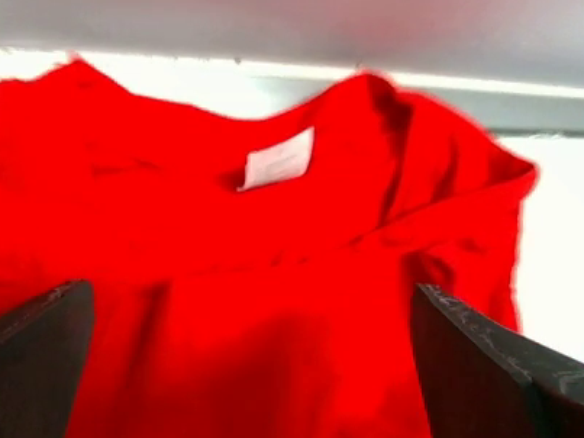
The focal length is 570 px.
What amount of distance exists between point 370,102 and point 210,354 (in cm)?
12.6

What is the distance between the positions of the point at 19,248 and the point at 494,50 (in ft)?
0.703

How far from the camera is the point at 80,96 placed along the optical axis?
188 millimetres

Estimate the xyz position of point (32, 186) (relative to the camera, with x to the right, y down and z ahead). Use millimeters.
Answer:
(-81, -10, 174)

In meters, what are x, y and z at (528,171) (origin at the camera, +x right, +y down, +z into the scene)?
(0.108, -0.021, 0.265)

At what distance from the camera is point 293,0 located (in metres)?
0.191

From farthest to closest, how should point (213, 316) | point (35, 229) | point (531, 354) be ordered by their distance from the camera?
point (213, 316) → point (35, 229) → point (531, 354)

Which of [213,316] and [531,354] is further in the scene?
[213,316]

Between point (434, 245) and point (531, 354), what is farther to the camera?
point (434, 245)

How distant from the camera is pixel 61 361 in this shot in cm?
12.6

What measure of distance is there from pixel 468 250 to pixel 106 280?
0.154 meters

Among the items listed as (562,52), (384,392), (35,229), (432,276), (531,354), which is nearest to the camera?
(531,354)

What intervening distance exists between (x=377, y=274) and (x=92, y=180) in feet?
0.373

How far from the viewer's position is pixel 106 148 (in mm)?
190

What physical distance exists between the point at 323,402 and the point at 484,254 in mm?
104

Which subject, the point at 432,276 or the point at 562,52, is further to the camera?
the point at 562,52

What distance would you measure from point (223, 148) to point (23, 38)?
3.00 inches

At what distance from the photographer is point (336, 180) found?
0.753 feet

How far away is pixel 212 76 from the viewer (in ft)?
0.728

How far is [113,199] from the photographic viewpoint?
7.35 inches

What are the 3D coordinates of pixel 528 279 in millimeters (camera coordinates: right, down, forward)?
(111, 28, 270)

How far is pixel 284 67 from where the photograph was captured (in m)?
0.239

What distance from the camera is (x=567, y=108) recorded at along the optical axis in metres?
0.314
